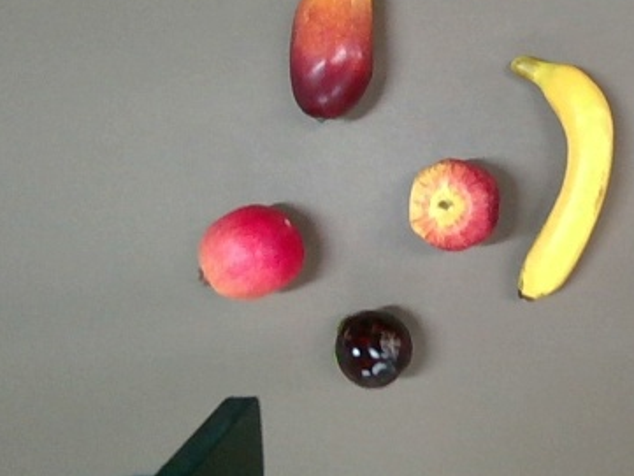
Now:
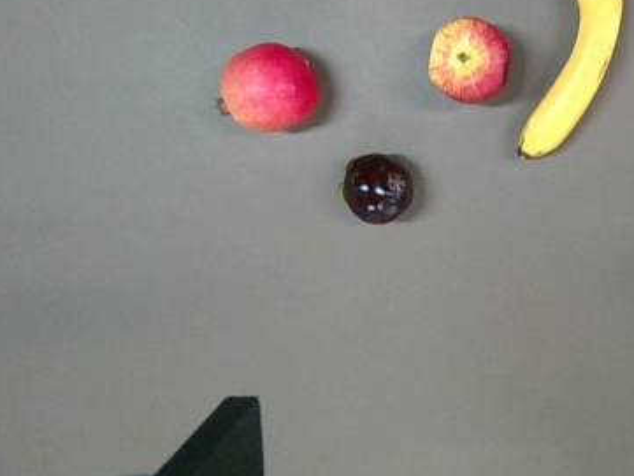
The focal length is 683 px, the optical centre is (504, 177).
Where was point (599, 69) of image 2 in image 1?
[595, 199]
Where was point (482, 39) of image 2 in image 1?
[461, 184]
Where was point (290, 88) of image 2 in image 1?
[269, 254]
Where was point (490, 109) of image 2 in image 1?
[486, 249]
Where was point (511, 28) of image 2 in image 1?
[498, 161]
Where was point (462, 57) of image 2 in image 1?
[443, 204]
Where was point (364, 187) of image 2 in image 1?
[355, 351]
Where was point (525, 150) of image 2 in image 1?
[526, 292]
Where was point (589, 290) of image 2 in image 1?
[617, 437]
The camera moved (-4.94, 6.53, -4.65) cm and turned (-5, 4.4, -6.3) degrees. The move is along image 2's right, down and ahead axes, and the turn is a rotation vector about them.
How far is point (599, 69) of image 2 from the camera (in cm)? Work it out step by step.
In image 1: (595, 199)
Lens distortion: small
Corrected for the turn = (595, 199) rotated by (5, -4.4, 6.3) degrees = (542, 146)
Parallax in y = 146 - 69 = 77 px
Pixels from centre = 146 - 177 = -31 px
Depth = (focal length × move down - pixels from centre × move ahead) / parallax = (683 × 6.53 - (-31) × (-4.65)) / 77 = (4459.99 - 144.15) / 77 = 4315.84 / 77 = 56.0 cm
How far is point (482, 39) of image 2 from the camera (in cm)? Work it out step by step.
In image 1: (461, 184)
Lens distortion: small
Corrected for the turn = (461, 184) rotated by (5, -4.4, 6.3) degrees = (411, 116)
Parallax in y = 116 - 39 = 77 px
Pixels from centre = 116 - 177 = -61 px
Depth = (focal length × move down - pixels from centre × move ahead) / parallax = (683 × 6.53 - (-61) × (-4.65)) / 77 = (4459.99 - 283.65) / 77 = 4176.34 / 77 = 54.2 cm
